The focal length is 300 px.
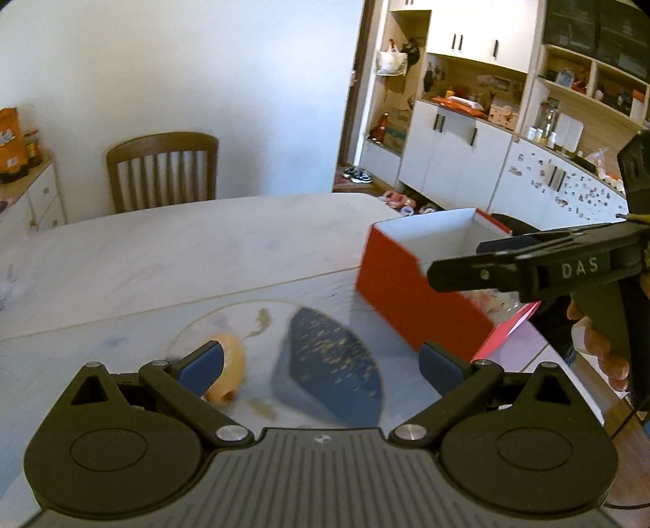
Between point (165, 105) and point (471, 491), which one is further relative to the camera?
point (165, 105)

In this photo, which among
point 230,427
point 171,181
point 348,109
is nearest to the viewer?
point 230,427

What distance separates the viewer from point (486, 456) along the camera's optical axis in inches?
1.82

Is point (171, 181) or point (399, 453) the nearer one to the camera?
point (399, 453)

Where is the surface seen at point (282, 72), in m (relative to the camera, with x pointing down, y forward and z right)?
(-0.809, 1.046, -0.159)

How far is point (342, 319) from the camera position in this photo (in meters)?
0.396

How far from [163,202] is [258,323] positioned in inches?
39.72

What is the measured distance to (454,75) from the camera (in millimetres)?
2110

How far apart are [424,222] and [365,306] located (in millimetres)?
163

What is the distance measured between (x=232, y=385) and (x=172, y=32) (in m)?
1.171

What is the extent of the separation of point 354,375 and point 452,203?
2.221m

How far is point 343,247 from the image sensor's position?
54.1 cm

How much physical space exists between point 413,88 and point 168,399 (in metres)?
3.194

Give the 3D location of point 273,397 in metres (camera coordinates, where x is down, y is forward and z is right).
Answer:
(0.129, 0.291, -0.049)

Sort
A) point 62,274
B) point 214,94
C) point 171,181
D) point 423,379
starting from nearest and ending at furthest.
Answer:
point 423,379, point 62,274, point 214,94, point 171,181

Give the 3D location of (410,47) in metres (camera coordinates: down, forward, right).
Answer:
(-2.272, 2.389, 0.901)

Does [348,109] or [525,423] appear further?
[348,109]

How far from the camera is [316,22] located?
0.948 metres

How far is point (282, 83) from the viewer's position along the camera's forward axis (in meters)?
1.079

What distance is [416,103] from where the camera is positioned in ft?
7.386

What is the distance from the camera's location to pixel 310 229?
0.570 m

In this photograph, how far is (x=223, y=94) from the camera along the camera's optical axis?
1000 millimetres

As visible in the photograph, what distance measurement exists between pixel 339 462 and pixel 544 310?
82.9 centimetres
